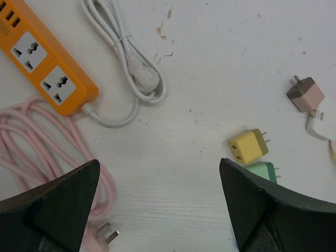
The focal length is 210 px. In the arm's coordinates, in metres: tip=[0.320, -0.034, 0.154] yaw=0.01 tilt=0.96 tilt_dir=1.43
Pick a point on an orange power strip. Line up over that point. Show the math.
Orange power strip: pixel (44, 63)
Going straight down, the gripper lands at: (143, 155)
Error right in the picture: about -0.118 m
Error up in the picture: about 0.107 m
Picture right, in the arm's axes = (cos(yaw), sin(yaw)) = (cos(0.01), sin(0.01)) = (1.000, 0.010)
Picture up, in the arm's axes = (-sin(yaw), cos(yaw)) = (-0.010, 1.000)
Move = error right * picture right + error up * picture up = -0.118 * (1.000, 0.010) + 0.107 * (-0.010, 1.000) = (-0.119, 0.106) m
Target = tip + move = (0.320, -0.034) + (-0.119, 0.106) = (0.201, 0.072) m
Distance to move = sqrt((-0.119)^2 + 0.106^2) = 0.159 m
Lined up to begin with (within 0.02 m)? 0.159 >= 0.02, so no
